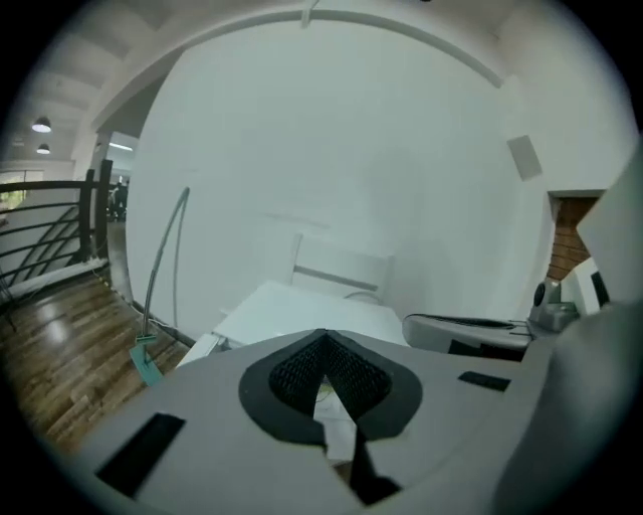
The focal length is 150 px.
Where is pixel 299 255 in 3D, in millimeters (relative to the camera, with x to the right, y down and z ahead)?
(-79, -2, 514)

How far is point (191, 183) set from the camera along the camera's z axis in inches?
19.80

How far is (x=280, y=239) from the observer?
52.7 centimetres

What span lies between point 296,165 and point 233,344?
0.538 meters

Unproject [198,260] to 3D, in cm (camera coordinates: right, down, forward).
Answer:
(-56.0, 1.5, 57.0)

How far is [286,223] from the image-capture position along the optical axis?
0.514 metres

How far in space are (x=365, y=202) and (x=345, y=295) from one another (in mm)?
327

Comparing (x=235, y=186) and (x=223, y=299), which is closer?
(x=235, y=186)

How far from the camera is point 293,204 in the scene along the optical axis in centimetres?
50.1

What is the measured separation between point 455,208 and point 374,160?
367mm

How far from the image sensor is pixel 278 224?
517mm

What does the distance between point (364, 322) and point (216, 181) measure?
28.56 inches

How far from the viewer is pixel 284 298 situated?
406mm

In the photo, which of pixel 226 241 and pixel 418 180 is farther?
pixel 226 241

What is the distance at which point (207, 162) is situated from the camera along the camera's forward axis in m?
0.482

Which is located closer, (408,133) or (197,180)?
(408,133)

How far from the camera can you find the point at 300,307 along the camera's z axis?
1.257 ft

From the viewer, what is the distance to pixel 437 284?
0.526 m

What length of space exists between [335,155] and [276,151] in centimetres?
20.8

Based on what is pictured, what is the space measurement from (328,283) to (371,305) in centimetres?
16.5

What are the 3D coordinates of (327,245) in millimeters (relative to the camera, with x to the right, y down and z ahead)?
(13, -36, 503)
